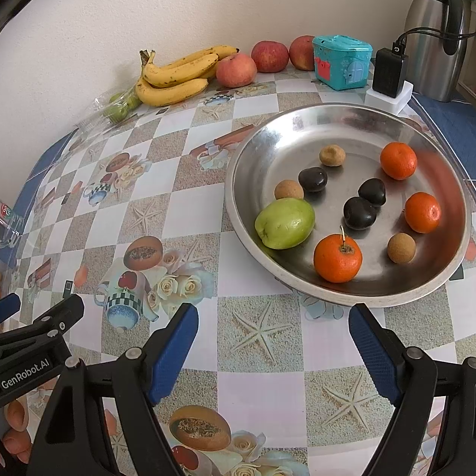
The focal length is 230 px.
Query: How far should the jaws open to grab the green fruit @ [286, 221]? Round it.
Result: My estimate is 5 centimetres.
Query: Which is nearest the camera out of the black charger @ [391, 63] and the teal box @ [343, 58]?
Result: The nearer one is the black charger.
Query: Who's farther from the camera here, the green fruit @ [286, 221] or the big silver plate @ [286, 146]?
Result: It would be the big silver plate.
